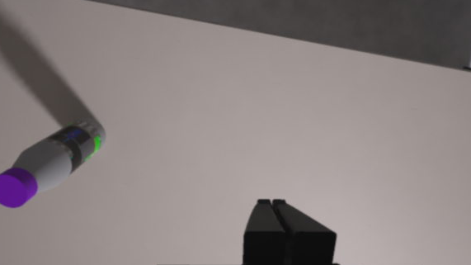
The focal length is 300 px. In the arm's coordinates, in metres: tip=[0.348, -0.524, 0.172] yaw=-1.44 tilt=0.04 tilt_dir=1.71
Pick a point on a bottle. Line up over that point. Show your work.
Bottle: at (48, 163)
Where the gripper would land: (252, 115)
Error right in the image ≈ -0.184 m
Error up in the image ≈ -0.017 m
Image right, in the arm's axes = (cos(yaw), sin(yaw)) = (cos(-1.44), sin(-1.44)) = (0.130, -0.991)
Image up, in the arm's axes = (-sin(yaw), cos(yaw)) = (0.991, 0.130)
Move = error right × image right + error up × image up = -0.184 × (0.130, -0.991) + (-0.017) × (0.991, 0.130) = (-0.041, 0.180) m
Target = tip + move = (0.348, -0.524) + (-0.041, 0.180) = (0.307, -0.344) m
Distance to move = √((-0.041)² + 0.180²) = 0.185 m
Lined up already (within 0.02 m)? 0.185 ≥ 0.02, so no
